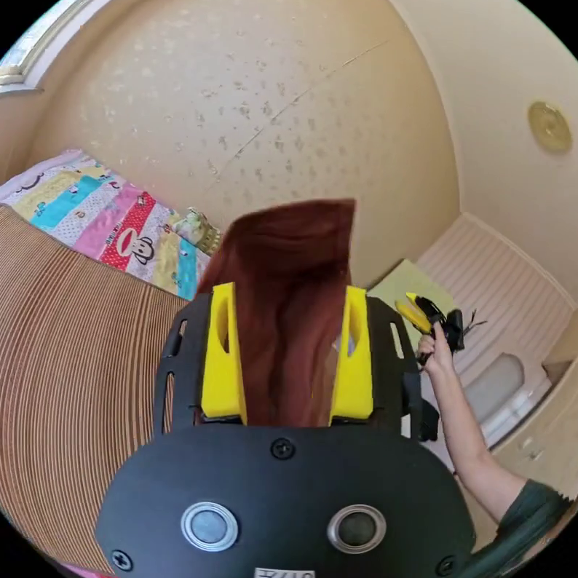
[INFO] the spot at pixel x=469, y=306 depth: 2.35 meters
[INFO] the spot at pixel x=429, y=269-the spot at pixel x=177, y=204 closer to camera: the spot at pixel x=177, y=204
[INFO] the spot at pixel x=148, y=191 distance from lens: 1.22 meters
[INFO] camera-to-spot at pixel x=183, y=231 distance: 1.24 meters
